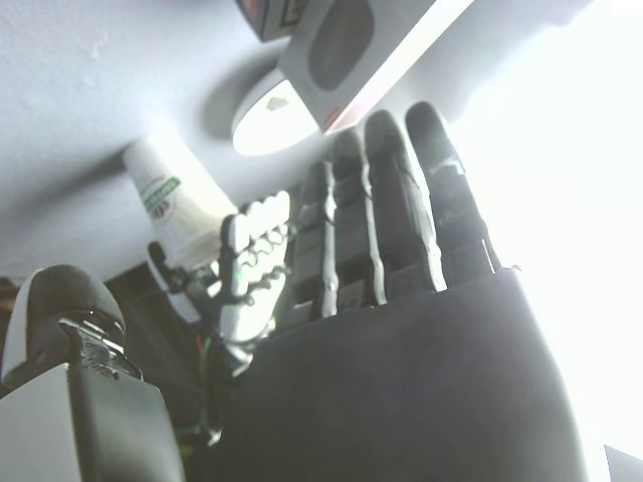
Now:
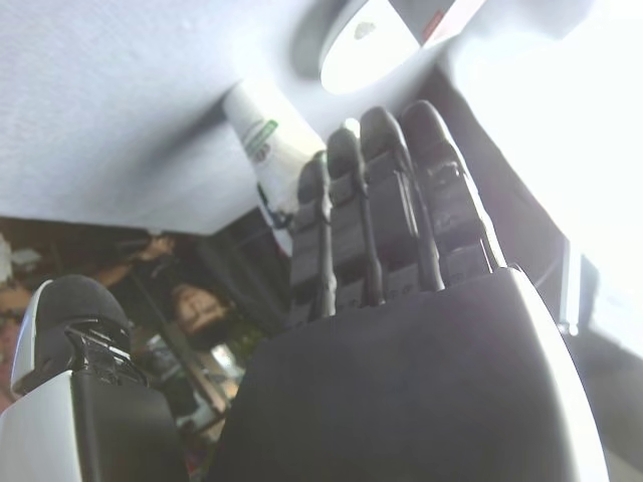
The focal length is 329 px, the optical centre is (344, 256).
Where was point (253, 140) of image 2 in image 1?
[152, 195]
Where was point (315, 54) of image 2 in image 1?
[229, 119]
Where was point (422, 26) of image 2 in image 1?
[323, 117]
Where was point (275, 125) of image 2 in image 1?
[177, 183]
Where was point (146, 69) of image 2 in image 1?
[35, 118]
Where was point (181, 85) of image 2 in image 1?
[76, 135]
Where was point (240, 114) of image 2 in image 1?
[141, 168]
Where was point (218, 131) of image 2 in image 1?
[116, 180]
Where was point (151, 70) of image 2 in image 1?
[41, 119]
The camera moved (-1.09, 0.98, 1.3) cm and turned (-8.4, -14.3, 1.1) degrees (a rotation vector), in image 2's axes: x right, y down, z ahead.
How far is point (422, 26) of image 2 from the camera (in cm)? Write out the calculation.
Same point in image 1: (323, 117)
Lens distortion: small
Corrected for the turn = (323, 117) rotated by (8.4, 14.3, -1.1) degrees = (404, 53)
Shift in y = 53 - 26 = 27 px
Pixels from centre = 53 - 256 = -203 px
Depth = (focal length × move down - pixels from centre × move ahead) / shift = (329 × 0.98 - (-203) × 1.3) / 27 = (322.42 - (-263.9)) / 27 = 586.32 / 27 = 21.7 cm
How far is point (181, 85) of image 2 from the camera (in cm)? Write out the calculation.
Same point in image 1: (76, 135)
Lens distortion: small
Corrected for the turn = (76, 135) rotated by (8.4, 14.3, -1.1) degrees = (178, 104)
Shift in y = 104 - 85 = 19 px
Pixels from centre = 104 - 256 = -152 px
Depth = (focal length × move down - pixels from centre × move ahead) / shift = (329 × 0.98 - (-152) × 1.3) / 19 = (322.42 - (-197.6)) / 19 = 520.02 / 19 = 27.4 cm
